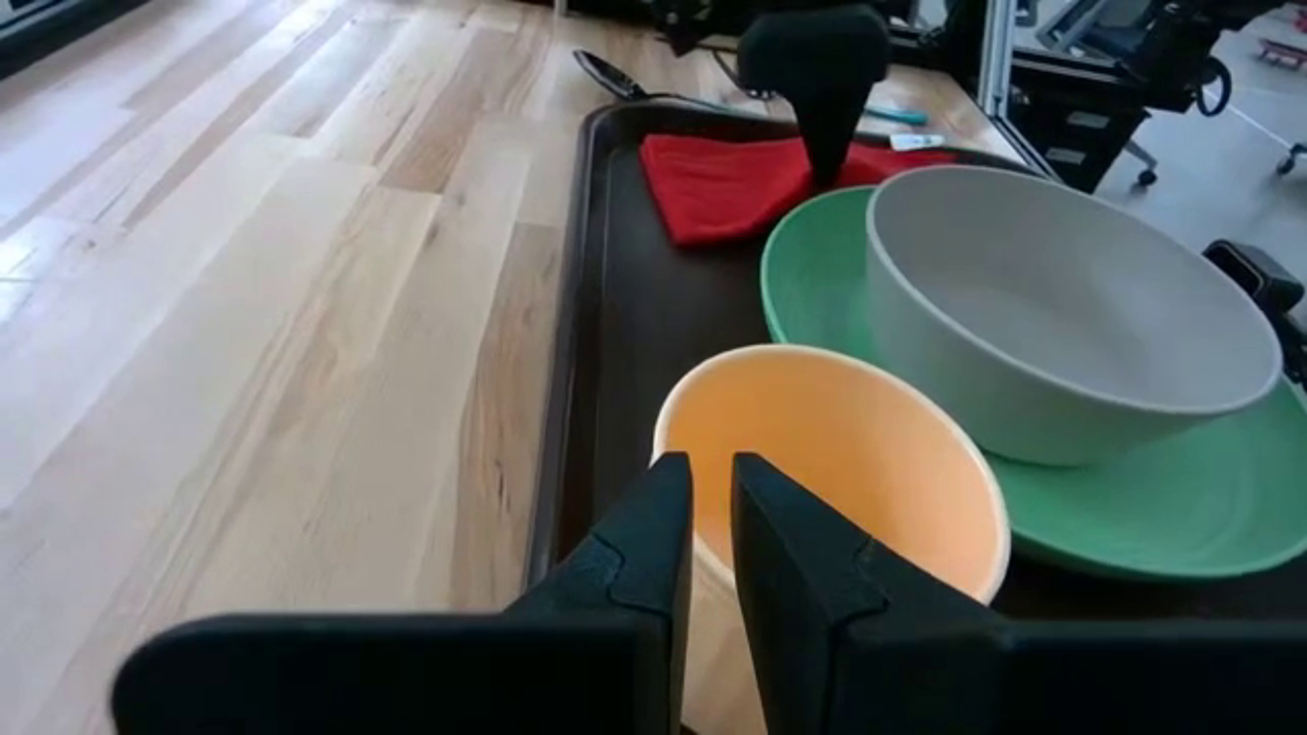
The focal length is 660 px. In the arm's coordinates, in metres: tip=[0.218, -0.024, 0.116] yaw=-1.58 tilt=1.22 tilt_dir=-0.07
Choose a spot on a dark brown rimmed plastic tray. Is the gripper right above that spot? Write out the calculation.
Dark brown rimmed plastic tray: at (660, 309)
Going straight down, the gripper lands: below the image
Error right in the image ≈ 0.007 m
Error up in the image ≈ 0.209 m
Image right, in the arm's axes = (cos(yaw), sin(yaw)) = (cos(-1.58), sin(-1.58)) = (-0.009, -1.000)
Image up, in the arm's axes = (-sin(yaw), cos(yaw)) = (1.000, -0.009)
Move = error right × image right + error up × image up = 0.007 × (-0.009, -1.000) + 0.209 × (1.000, -0.009) = (0.209, -0.009) m
Goal = tip + move = (0.218, -0.024) + (0.209, -0.009) = (0.427, -0.033) m
Distance to move = √(0.209² + (-0.009)²) = 0.209 m
Lined up (within 0.02 m)? 0.209 ≥ 0.02, so no
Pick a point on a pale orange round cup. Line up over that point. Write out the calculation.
Pale orange round cup: at (787, 401)
Going straight down, the gripper lands: below the image
Error right in the image ≈ 0.033 m
Error up in the image ≈ 0.069 m
Image right, in the arm's axes = (cos(yaw), sin(yaw)) = (cos(-1.58), sin(-1.58)) = (-0.009, -1.000)
Image up, in the arm's axes = (-sin(yaw), cos(yaw)) = (1.000, -0.009)
Move = error right × image right + error up × image up = 0.033 × (-0.009, -1.000) + 0.069 × (1.000, -0.009) = (0.069, -0.034) m
Goal = tip + move = (0.218, -0.024) + (0.069, -0.034) = (0.287, -0.058) m
Distance to move = √(0.069² + (-0.034)²) = 0.077 m
Lined up before the move (within 0.02 m)? 0.077 ≥ 0.02, so no
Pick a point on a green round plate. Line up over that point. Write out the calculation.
Green round plate: at (1187, 511)
Going straight down, the gripper lands: below the image
Error right in the image ≈ 0.228 m
Error up in the image ≈ 0.099 m
Image right, in the arm's axes = (cos(yaw), sin(yaw)) = (cos(-1.58), sin(-1.58)) = (-0.009, -1.000)
Image up, in the arm's axes = (-sin(yaw), cos(yaw)) = (1.000, -0.009)
Move = error right × image right + error up × image up = 0.228 × (-0.009, -1.000) + 0.099 × (1.000, -0.009) = (0.097, -0.229) m
Goal = tip + move = (0.218, -0.024) + (0.097, -0.229) = (0.315, -0.253) m
Distance to move = √(0.097² + (-0.229)²) = 0.249 m
Lined up before the move (within 0.02 m)? 0.249 ≥ 0.02, so no
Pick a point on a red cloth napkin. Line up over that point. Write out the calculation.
Red cloth napkin: at (728, 186)
Going straight down, the gripper lands: below the image
Error right in the image ≈ 0.050 m
Error up in the image ≈ 0.333 m
Image right, in the arm's axes = (cos(yaw), sin(yaw)) = (cos(-1.58), sin(-1.58)) = (-0.009, -1.000)
Image up, in the arm's axes = (-sin(yaw), cos(yaw)) = (1.000, -0.009)
Move = error right × image right + error up × image up = 0.050 × (-0.009, -1.000) + 0.333 × (1.000, -0.009) = (0.333, -0.053) m
Goal = tip + move = (0.218, -0.024) + (0.333, -0.053) = (0.551, -0.077) m
Distance to move = √(0.333² + (-0.053)²) = 0.337 m
Lined up before the move (within 0.02 m)? 0.337 ≥ 0.02, so no
